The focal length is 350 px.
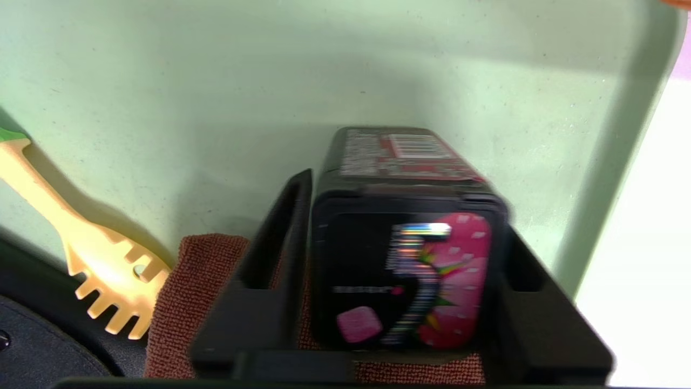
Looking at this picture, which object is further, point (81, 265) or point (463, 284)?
point (81, 265)

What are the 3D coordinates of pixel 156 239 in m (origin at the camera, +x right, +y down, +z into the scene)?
(-0.090, 0.020, 0.164)

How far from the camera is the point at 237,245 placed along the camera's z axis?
140 mm

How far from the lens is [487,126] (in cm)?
14.1

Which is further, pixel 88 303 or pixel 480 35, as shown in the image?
pixel 88 303

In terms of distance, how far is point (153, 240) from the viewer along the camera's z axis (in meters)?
0.164

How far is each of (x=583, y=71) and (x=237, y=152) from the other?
5.54 inches

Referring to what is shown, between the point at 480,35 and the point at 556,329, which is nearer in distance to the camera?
the point at 556,329

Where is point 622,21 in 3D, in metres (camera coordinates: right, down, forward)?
(0.099, -0.063, 0.126)

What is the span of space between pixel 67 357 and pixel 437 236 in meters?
0.172

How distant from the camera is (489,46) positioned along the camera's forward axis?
13.0 centimetres

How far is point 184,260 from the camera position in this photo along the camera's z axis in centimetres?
13.3

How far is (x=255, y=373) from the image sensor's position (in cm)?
6.2

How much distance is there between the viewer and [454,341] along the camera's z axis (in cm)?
8.5

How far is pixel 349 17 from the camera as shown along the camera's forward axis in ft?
0.420

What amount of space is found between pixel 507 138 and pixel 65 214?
188 millimetres

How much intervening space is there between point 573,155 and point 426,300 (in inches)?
4.19

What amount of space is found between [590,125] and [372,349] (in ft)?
0.410

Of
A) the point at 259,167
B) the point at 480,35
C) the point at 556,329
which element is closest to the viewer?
the point at 556,329

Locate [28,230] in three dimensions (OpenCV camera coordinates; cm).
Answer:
(-15.2, 1.6, 16.4)

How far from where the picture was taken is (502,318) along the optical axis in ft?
0.267

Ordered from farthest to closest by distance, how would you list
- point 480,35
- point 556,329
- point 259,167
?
point 259,167
point 480,35
point 556,329

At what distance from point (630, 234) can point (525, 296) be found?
0.380ft
